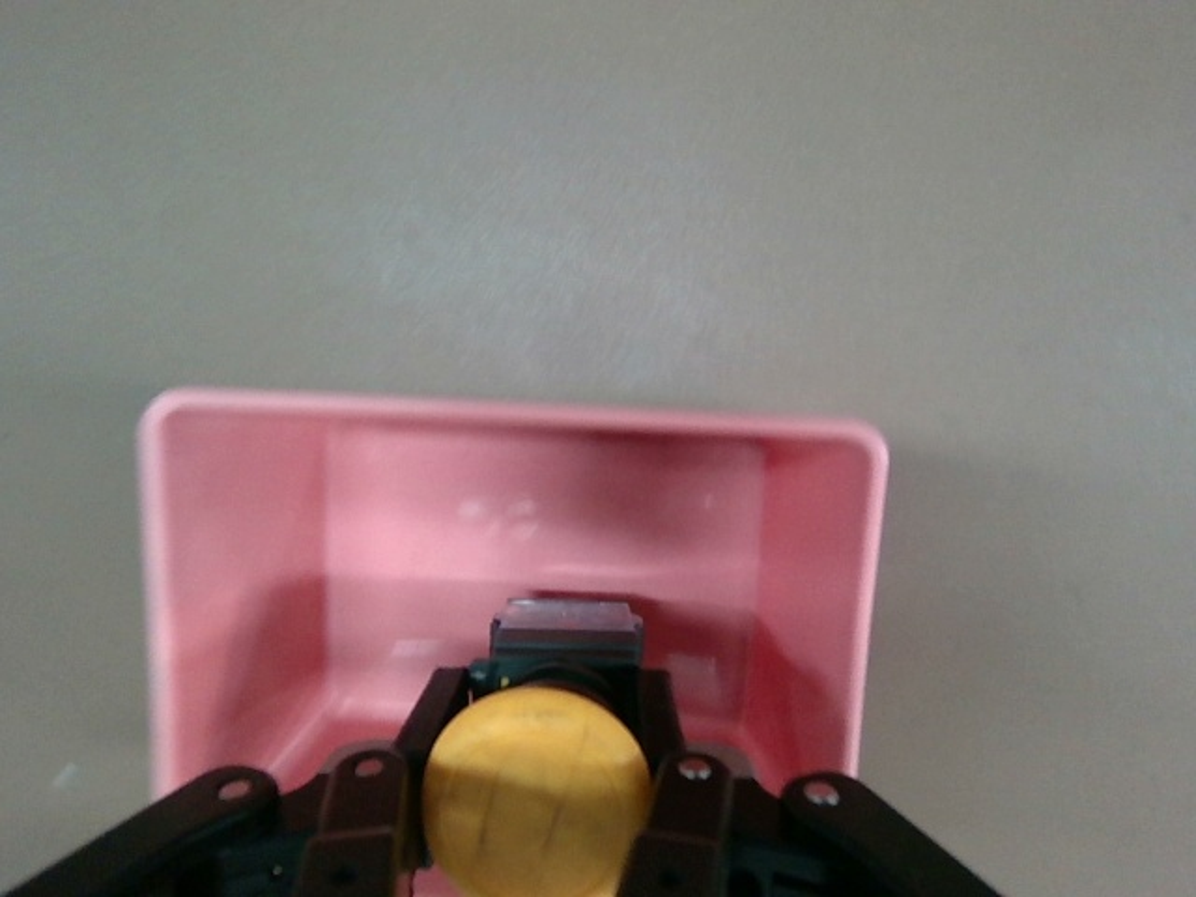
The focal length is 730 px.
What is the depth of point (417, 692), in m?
0.22
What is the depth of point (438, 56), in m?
0.20
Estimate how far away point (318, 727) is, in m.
0.20
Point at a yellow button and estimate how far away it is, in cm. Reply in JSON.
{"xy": [537, 783], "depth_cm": 11.4}
